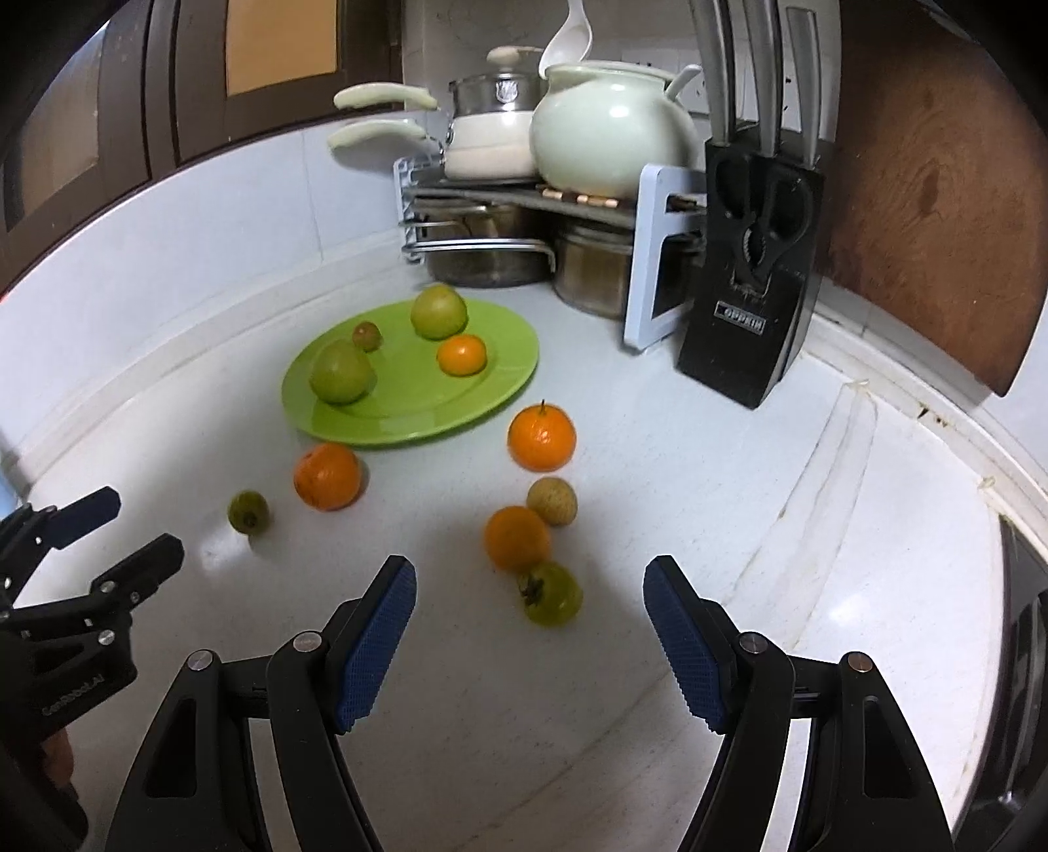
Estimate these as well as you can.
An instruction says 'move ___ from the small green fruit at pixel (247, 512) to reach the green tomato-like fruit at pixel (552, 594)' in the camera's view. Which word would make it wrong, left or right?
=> left
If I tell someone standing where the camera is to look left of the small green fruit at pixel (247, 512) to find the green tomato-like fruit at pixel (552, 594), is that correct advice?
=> no
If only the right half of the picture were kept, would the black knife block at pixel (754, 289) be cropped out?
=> no
